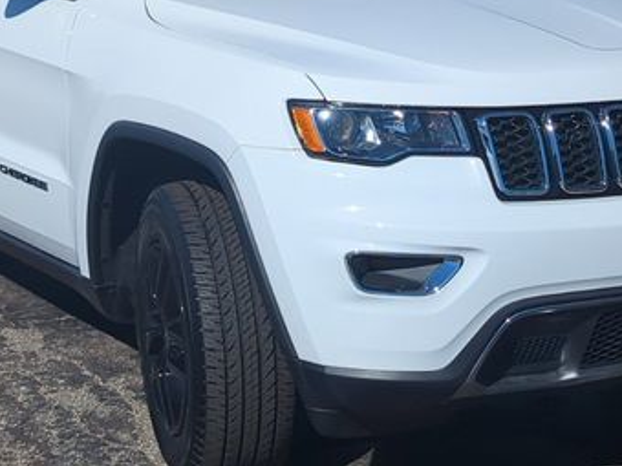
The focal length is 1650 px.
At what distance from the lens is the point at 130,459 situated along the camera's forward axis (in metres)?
4.71

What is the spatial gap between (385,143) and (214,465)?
1.02 meters

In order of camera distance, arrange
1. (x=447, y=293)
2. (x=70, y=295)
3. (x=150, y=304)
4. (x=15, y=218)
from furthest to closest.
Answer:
(x=70, y=295), (x=15, y=218), (x=150, y=304), (x=447, y=293)

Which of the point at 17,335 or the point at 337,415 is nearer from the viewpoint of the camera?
the point at 337,415

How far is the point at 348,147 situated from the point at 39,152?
5.07ft

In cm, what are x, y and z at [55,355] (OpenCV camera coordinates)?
(-88, 42, 573)

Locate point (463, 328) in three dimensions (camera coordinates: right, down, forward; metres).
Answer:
(0.35, 0.22, 3.82)

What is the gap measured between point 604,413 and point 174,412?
148 cm

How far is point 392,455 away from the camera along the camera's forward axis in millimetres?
4776

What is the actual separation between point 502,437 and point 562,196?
4.06 ft

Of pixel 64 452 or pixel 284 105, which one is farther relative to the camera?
pixel 64 452

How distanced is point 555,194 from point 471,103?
11.7 inches

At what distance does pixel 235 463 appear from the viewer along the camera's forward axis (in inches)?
169

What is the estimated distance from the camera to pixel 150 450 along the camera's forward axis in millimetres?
4779

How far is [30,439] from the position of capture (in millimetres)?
4877

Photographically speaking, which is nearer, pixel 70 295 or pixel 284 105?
pixel 284 105

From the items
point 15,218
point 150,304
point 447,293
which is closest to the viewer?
point 447,293

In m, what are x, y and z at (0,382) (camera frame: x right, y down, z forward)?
(-1.01, 0.49, 5.42)

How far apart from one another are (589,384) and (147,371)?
128cm

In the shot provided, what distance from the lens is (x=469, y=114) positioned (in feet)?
12.7

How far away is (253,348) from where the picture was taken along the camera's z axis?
4.10 m

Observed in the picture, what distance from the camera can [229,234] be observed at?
4159 mm

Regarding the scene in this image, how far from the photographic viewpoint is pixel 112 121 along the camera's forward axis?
458 cm
